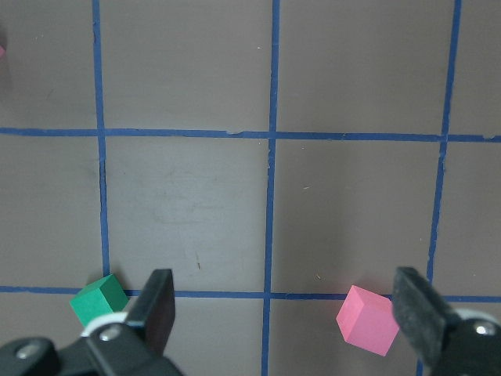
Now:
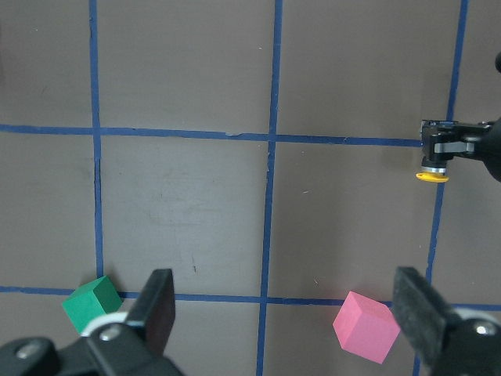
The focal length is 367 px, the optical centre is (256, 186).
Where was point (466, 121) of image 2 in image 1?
[463, 114]
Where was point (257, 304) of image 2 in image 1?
[261, 299]
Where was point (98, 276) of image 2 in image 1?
[104, 274]
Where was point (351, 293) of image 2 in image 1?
[353, 287]
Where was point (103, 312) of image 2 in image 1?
[109, 310]
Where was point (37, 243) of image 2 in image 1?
[44, 243]
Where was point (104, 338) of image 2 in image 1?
on the gripper
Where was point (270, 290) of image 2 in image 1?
[273, 285]
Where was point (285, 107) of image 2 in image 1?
[284, 105]
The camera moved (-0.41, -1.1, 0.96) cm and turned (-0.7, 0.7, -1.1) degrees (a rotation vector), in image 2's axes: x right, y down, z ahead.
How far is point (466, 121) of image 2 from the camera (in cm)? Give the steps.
Same point in image 1: (463, 114)
Lens distortion: small
With the camera's turn undone = (463, 114) rotated by (0.7, -0.7, 1.1) degrees = (459, 114)
Shift in x = 459 - 466 = -7 px, too small to triangulate
Depth ≈ 49.4 cm
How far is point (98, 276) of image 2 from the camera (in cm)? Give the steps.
Same point in image 1: (104, 274)
Lens distortion: small
With the camera's turn undone = (104, 274) rotated by (0.7, -0.7, 1.1) degrees = (98, 267)
Shift in y = 267 - 276 = -9 px, too small to triangulate
Depth ≈ 52.8 cm
